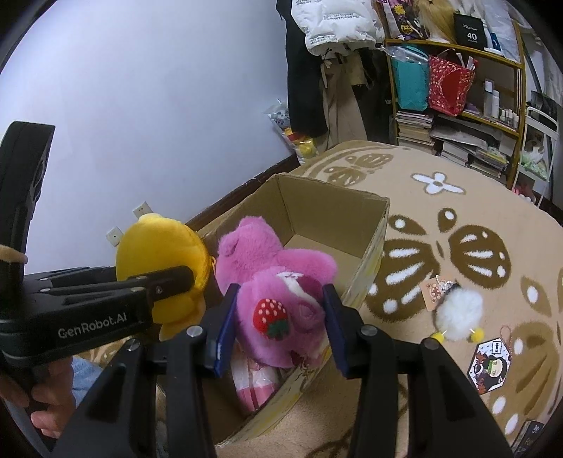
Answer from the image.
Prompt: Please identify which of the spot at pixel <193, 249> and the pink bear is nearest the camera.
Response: The pink bear.

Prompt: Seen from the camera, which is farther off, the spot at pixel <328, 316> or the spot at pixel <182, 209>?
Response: The spot at pixel <182, 209>.

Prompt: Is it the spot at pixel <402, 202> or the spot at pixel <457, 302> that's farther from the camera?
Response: The spot at pixel <402, 202>.

